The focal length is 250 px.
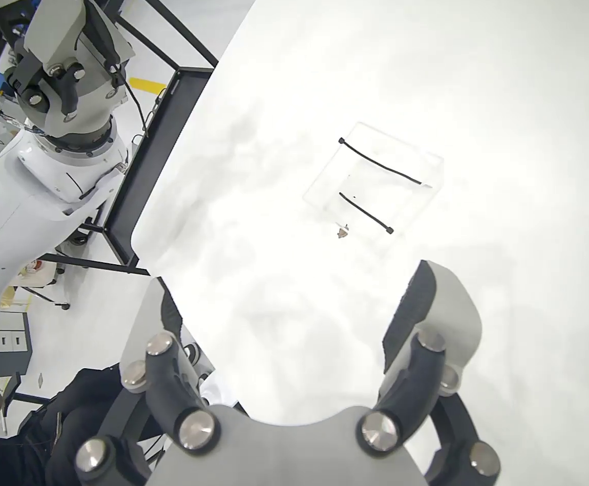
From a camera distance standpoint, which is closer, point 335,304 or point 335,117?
point 335,304

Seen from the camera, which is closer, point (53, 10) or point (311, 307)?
point (53, 10)

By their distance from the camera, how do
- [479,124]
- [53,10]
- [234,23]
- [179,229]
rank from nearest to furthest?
[53,10]
[479,124]
[179,229]
[234,23]

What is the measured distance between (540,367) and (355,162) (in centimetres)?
24.4

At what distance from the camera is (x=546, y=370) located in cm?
16.2

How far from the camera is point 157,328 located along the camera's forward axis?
86 mm

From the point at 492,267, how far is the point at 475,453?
0.181 m

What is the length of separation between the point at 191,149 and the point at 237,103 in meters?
0.123

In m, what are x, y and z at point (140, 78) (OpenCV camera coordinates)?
(-1.487, -1.568, 2.327)

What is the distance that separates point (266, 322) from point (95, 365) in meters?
1.978

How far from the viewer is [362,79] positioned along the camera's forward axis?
30.7 cm

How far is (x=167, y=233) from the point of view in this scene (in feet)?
1.462

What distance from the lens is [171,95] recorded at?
1.057 meters

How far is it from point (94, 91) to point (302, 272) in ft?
0.807

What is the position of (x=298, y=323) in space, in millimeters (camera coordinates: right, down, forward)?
(3, 94, 276)

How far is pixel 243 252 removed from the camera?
0.342 m

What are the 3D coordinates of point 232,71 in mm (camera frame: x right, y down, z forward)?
(-116, -312, 453)

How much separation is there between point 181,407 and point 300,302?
224mm

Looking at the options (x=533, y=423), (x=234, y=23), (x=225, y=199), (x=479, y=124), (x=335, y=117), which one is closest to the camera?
(x=533, y=423)

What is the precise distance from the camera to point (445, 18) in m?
0.269

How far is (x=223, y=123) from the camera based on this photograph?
432 mm

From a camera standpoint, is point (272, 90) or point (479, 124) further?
point (272, 90)

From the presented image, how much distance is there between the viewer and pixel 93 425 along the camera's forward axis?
679 mm
